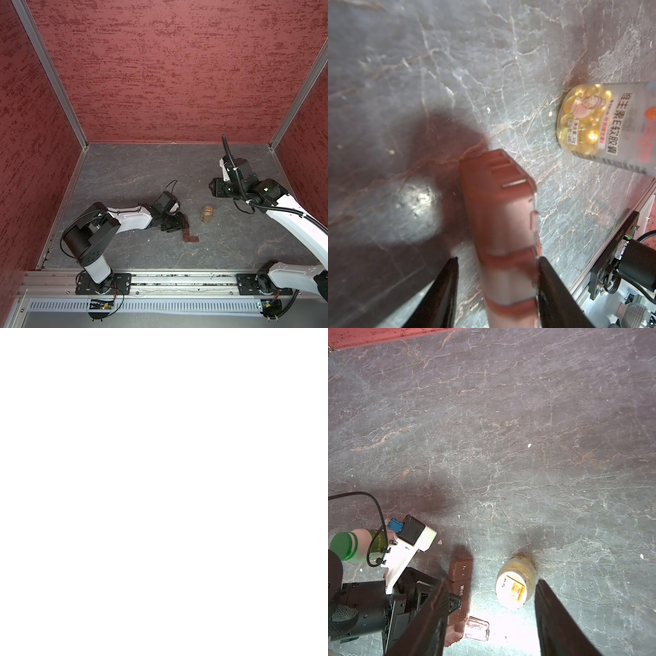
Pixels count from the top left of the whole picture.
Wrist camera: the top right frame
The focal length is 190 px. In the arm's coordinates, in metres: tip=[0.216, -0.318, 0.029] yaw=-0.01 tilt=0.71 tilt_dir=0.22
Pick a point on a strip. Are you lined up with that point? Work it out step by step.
Strip: pixel (501, 213)
Going straight down, the gripper lands at: (495, 269)
Offset right in the image: about -0.009 m (measured in the arm's xy plane; from this camera angle, the point appears right of the landing spot)
Offset up in the image: about 0.041 m
Image right, in the arm's axes = (cos(yaw), sin(yaw)) = (cos(-0.01), sin(-0.01)) = (1.000, -0.010)
Image up, in the arm's axes = (-sin(yaw), cos(yaw)) = (0.010, 1.000)
Move = offset right * image right + offset up * image up = -0.009 * (1.000, -0.010) + 0.041 * (0.010, 1.000) = (-0.009, 0.041) m
Goal = tip + move = (0.216, -0.318) + (-0.009, 0.041) = (0.207, -0.277) m
Distance to move = sqrt((-0.009)^2 + 0.041^2) = 0.042 m
Lined up (within 0.02 m)? 0.042 >= 0.02, so no
